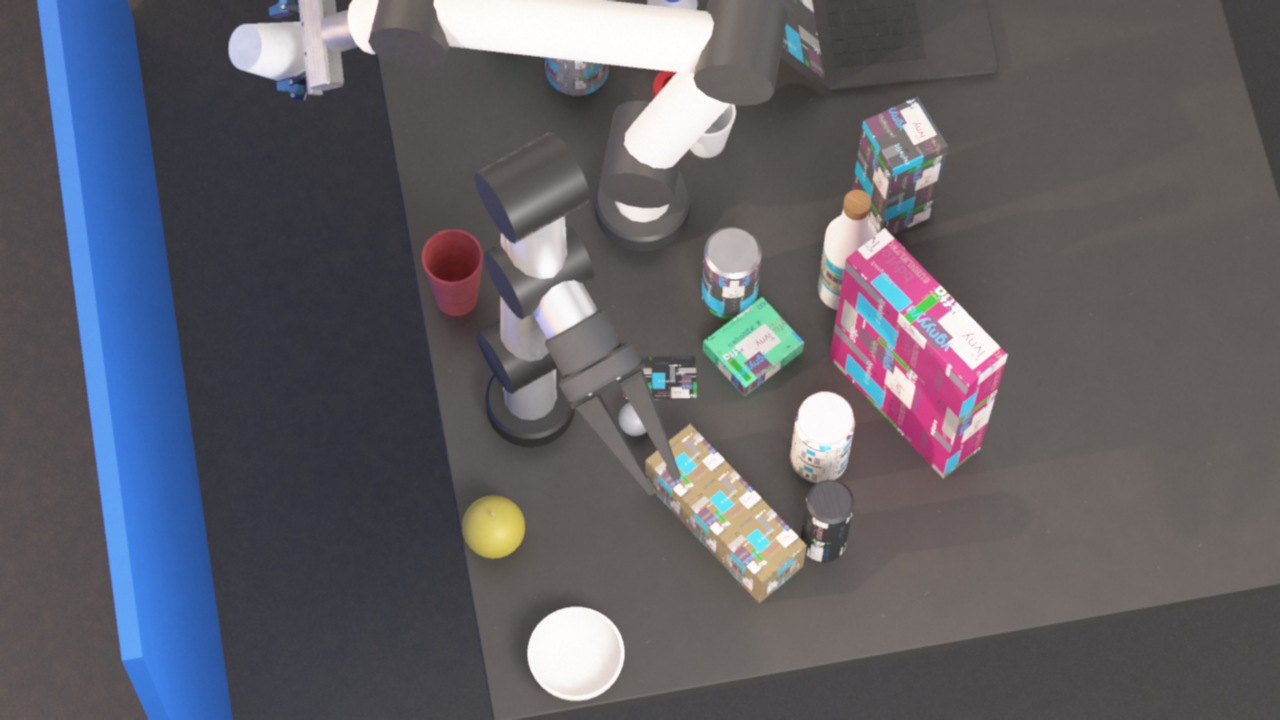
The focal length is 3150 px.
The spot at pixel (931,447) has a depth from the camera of 3.62 m.
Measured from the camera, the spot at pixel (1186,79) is 3.87 m away.
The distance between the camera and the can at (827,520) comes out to 3.49 m.
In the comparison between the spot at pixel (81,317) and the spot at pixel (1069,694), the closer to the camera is the spot at pixel (81,317).
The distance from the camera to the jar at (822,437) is 3.53 m.
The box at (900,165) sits 3.61 m from the camera.
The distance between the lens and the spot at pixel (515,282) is 3.21 m.
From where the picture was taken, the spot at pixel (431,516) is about 4.41 m away.
